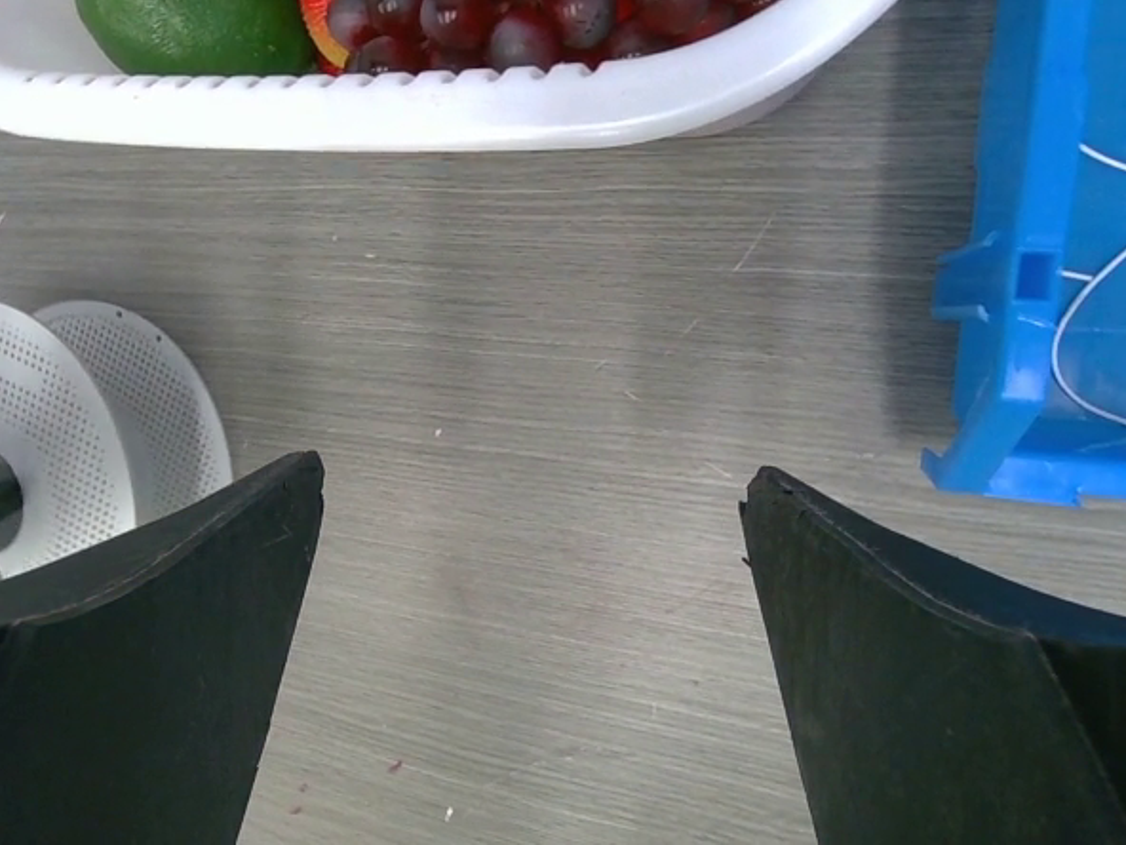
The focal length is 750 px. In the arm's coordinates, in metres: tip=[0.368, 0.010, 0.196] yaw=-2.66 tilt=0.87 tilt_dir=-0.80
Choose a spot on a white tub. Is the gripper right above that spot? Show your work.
White tub: pixel (18, 63)
Where the gripper would land: (670, 410)
Gap right in the image ≈ -0.197 m
Gap up in the image ≈ 0.119 m
Image right, in the arm's axes = (cos(yaw), sin(yaw)) = (cos(-2.66), sin(-2.66)) = (-0.886, -0.463)
Image up, in the arm's axes = (-sin(yaw), cos(yaw)) = (0.463, -0.886)
Move = gap right × image right + gap up × image up = -0.197 × (-0.886, -0.463) + 0.119 × (0.463, -0.886) = (0.230, -0.014) m
Target = tip + move = (0.368, 0.010) + (0.230, -0.014) = (0.598, -0.004) m
Length of the move = √(0.230² + (-0.014)²) = 0.230 m
Lined up (within 0.02 m)? 0.230 ≥ 0.02, so no
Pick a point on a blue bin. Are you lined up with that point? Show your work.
Blue bin: pixel (1045, 292)
Where the gripper would land: (670, 410)
Gap right in the image ≈ 0.107 m
Gap up in the image ≈ 0.040 m
Image right, in the arm's axes = (cos(yaw), sin(yaw)) = (cos(-2.66), sin(-2.66)) = (-0.886, -0.463)
Image up, in the arm's axes = (-sin(yaw), cos(yaw)) = (0.463, -0.886)
Move = gap right × image right + gap up × image up = 0.107 × (-0.886, -0.463) + 0.040 × (0.463, -0.886) = (-0.076, -0.085) m
Target = tip + move = (0.368, 0.010) + (-0.076, -0.085) = (0.292, -0.075) m
Length of the move = √((-0.076)² + (-0.085)²) = 0.114 m
Lined up (within 0.02 m)? 0.114 ≥ 0.02, so no
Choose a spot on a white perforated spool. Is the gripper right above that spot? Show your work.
White perforated spool: pixel (14, 393)
Where the gripper would land: (670, 410)
Gap right in the image ≈ -0.298 m
Gap up in the image ≈ 0.002 m
Image right, in the arm's axes = (cos(yaw), sin(yaw)) = (cos(-2.66), sin(-2.66)) = (-0.886, -0.463)
Image up, in the arm's axes = (-sin(yaw), cos(yaw)) = (0.463, -0.886)
Move = gap right × image right + gap up × image up = -0.298 × (-0.886, -0.463) + 0.002 × (0.463, -0.886) = (0.265, 0.136) m
Target = tip + move = (0.368, 0.010) + (0.265, 0.136) = (0.633, 0.146) m
Length of the move = √(0.265² + 0.136²) = 0.298 m
Lined up (within 0.02 m)? 0.298 ≥ 0.02, so no
